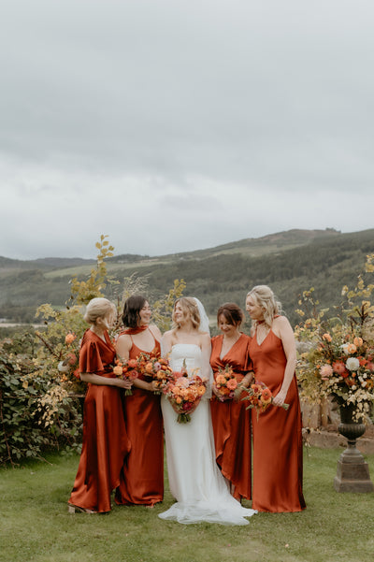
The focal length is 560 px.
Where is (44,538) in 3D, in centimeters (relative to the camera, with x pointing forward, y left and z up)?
(531, 134, -242)

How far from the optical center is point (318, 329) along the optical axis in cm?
705

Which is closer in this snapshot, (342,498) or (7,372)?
(342,498)

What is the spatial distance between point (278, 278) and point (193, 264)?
30.2ft

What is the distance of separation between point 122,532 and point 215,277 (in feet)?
128

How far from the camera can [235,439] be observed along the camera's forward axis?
251 inches

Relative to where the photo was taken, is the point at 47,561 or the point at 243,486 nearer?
the point at 47,561

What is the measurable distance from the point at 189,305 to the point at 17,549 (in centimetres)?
304

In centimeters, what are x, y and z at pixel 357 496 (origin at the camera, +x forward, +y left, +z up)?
(677, -205, -258)

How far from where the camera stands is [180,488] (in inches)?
248

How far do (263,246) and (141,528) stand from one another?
57373 millimetres

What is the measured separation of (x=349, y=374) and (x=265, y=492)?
1680 millimetres

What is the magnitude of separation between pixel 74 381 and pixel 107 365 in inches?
23.3

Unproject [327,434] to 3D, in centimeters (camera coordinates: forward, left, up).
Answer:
(978, -244, -266)

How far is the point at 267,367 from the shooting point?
6.23m

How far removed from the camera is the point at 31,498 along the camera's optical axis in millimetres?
6668

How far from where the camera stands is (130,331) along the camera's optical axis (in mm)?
6516

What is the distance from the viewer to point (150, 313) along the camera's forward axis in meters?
6.46

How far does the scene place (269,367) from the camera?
245 inches

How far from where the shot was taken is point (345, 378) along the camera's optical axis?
21.9 feet

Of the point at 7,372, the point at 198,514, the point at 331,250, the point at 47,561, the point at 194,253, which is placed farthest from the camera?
the point at 194,253

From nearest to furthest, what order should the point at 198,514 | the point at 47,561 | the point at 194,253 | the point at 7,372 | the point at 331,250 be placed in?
the point at 47,561 < the point at 198,514 < the point at 7,372 < the point at 331,250 < the point at 194,253
